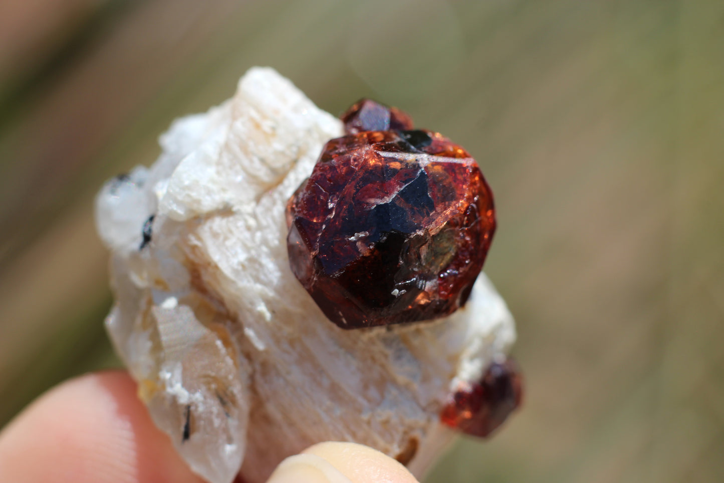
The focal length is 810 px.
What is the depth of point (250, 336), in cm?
8.0
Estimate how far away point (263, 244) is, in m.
0.080
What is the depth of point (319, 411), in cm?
8.2
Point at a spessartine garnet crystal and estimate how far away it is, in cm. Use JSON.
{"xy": [390, 222], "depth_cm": 6.9}
